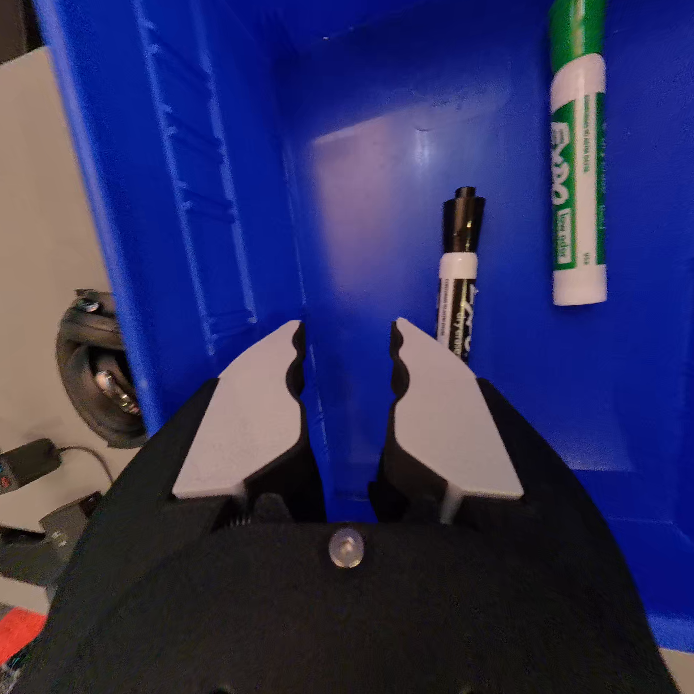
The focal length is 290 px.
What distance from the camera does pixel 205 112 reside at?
0.112 metres

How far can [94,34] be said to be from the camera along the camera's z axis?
7.9 cm

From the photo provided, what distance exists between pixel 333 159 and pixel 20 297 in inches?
17.22

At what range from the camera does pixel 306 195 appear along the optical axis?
0.161 m

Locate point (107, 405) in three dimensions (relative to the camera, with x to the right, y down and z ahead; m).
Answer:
(-0.212, 0.052, 0.258)

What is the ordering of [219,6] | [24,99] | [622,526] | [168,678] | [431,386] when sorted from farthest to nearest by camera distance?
[24,99], [622,526], [219,6], [431,386], [168,678]

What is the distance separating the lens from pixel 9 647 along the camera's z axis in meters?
1.299

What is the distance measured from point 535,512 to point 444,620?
0.029 meters

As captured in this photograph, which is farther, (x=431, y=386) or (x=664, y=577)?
(x=664, y=577)

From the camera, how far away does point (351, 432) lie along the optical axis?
0.186 meters

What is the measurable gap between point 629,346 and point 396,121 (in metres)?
0.155

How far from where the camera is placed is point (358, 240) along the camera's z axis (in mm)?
160

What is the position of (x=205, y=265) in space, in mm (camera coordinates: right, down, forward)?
(-53, -30, 109)

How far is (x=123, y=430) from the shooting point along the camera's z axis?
0.276 metres

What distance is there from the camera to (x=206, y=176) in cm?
11.1

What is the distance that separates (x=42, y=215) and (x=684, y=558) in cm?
57.4

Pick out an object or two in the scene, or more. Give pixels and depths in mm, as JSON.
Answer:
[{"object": "blue bin", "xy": [210, 195], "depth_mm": 112}, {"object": "green marker", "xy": [578, 150], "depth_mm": 114}, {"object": "black marker", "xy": [460, 263], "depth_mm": 136}]
